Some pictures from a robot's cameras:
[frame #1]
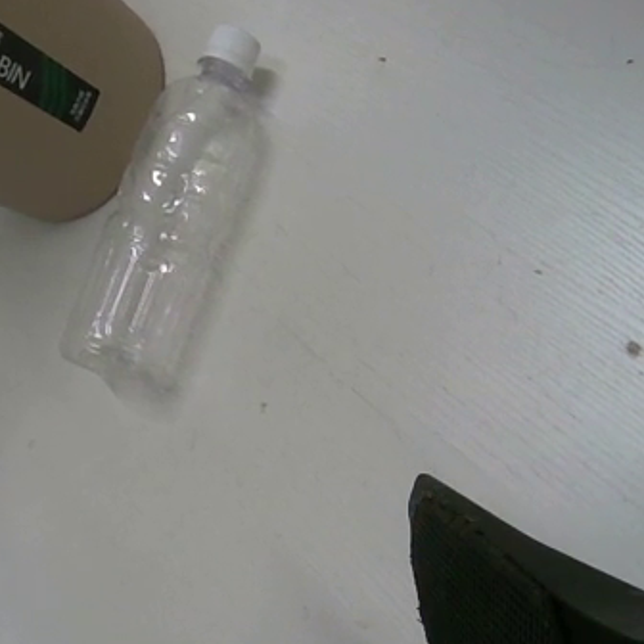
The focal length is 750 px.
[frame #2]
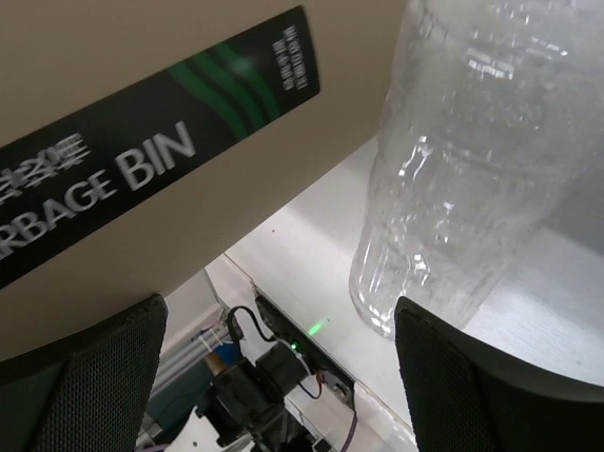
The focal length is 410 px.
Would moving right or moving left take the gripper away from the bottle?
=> left
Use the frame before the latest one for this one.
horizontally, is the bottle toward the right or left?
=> left
